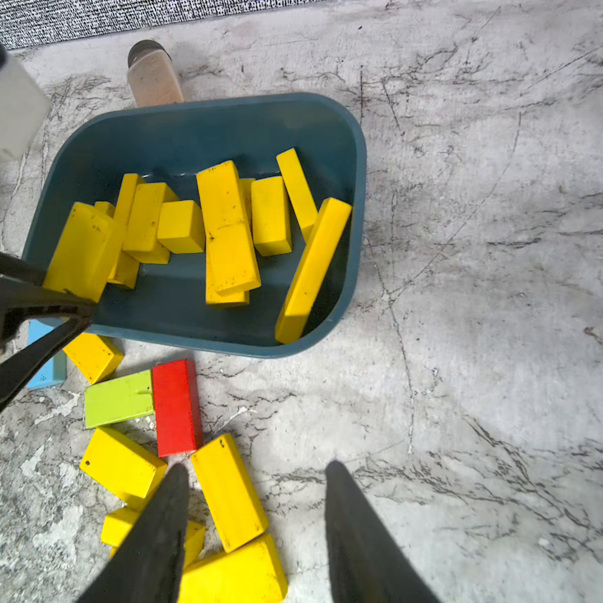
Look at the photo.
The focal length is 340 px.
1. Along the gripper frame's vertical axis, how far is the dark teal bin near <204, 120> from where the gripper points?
Up 8.3 cm.
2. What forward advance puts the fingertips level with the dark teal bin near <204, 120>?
Around 22.0 cm.
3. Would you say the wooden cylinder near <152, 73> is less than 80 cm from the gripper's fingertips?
Yes.
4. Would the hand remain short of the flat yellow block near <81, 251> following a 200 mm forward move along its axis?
No.
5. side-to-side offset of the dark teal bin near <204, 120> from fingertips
Left 4.2 cm.
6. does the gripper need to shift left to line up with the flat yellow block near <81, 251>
Yes.
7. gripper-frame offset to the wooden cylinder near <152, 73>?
Left 9.7 cm, up 11.7 cm and forward 29.3 cm.
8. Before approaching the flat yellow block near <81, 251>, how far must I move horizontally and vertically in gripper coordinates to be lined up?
Left 9.4 cm and up 2.6 cm.
